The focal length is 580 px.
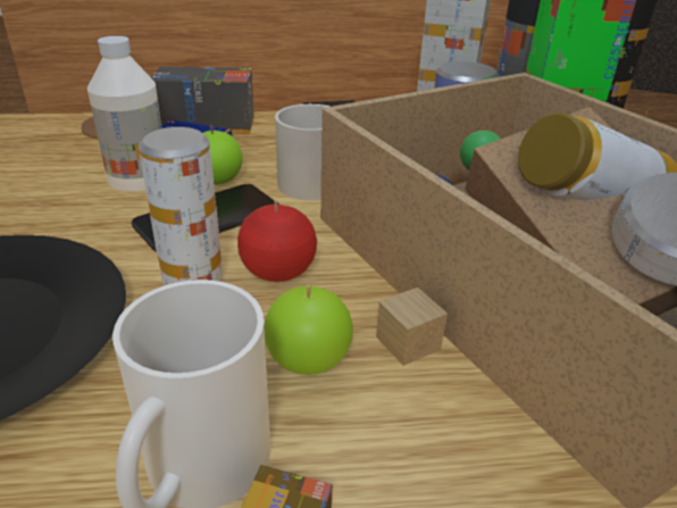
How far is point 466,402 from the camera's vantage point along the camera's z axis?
0.404 meters

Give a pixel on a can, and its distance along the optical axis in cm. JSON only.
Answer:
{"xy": [182, 203], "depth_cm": 44.1}

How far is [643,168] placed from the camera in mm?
460

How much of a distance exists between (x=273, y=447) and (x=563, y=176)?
28.1 centimetres

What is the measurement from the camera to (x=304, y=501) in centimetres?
30.1

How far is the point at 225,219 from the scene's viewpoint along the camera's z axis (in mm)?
584

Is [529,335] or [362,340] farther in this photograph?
[362,340]

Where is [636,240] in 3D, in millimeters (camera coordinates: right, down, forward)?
(205, -9, 400)

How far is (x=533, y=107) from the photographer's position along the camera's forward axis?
644 mm

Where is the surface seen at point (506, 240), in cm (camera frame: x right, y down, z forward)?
(10.7, -0.9, 37.1)

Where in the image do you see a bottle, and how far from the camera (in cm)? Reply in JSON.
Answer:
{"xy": [122, 113], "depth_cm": 59.5}

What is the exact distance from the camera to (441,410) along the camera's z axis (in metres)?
0.397

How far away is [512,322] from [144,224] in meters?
0.369

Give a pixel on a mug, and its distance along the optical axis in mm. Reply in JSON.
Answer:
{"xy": [299, 151], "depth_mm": 608}

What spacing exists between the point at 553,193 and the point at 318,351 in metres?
0.223

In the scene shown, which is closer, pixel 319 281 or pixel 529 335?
pixel 529 335

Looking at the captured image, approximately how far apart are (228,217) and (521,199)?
288 millimetres

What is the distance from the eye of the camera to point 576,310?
33.5 centimetres

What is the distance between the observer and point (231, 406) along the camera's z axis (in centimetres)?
29.4
